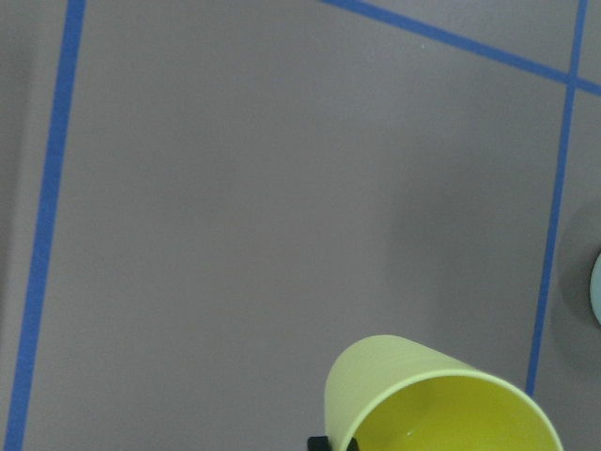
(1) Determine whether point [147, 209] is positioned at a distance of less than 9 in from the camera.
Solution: No
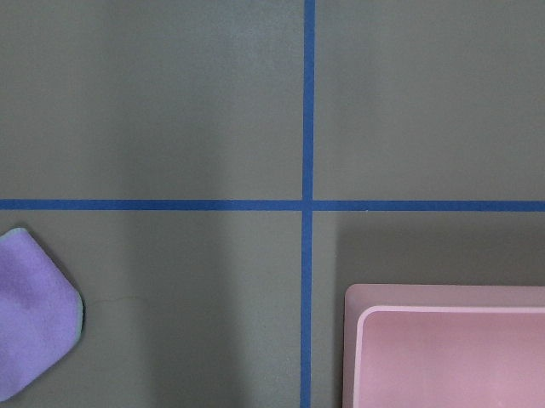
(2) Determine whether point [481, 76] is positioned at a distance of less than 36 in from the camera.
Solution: Yes
